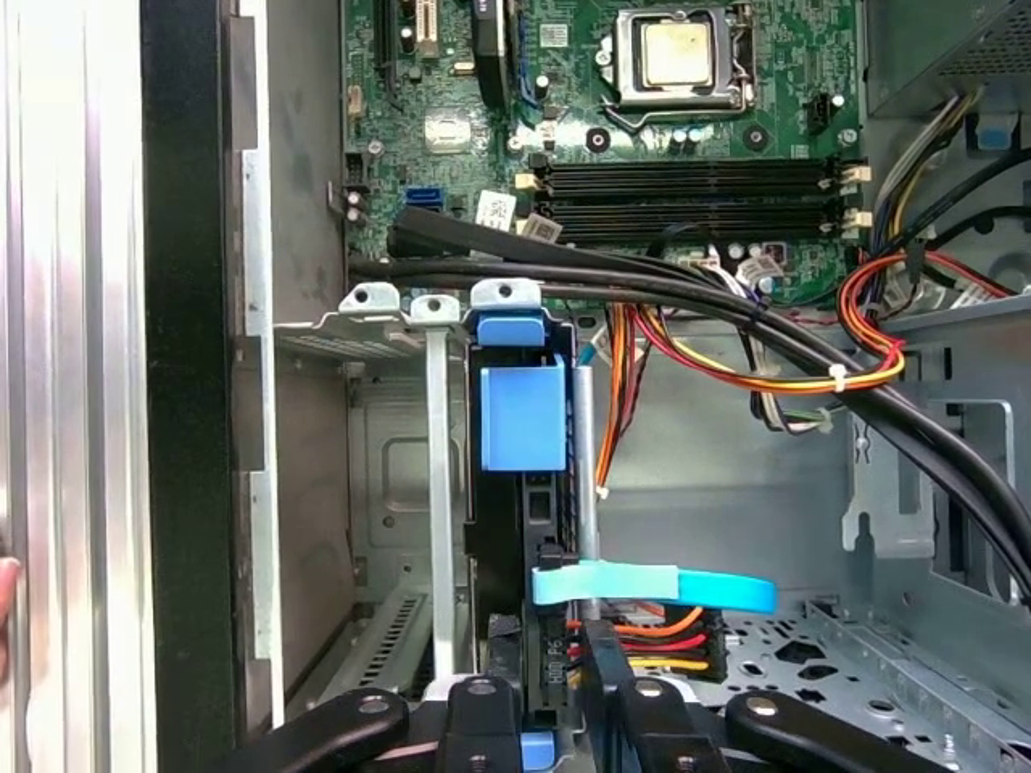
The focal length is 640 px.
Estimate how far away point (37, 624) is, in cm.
31.7
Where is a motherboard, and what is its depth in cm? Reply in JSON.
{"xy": [592, 124], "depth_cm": 30.2}
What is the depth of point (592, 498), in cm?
17.2
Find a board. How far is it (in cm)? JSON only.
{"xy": [807, 44], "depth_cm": 30.2}
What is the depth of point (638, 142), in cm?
30.1
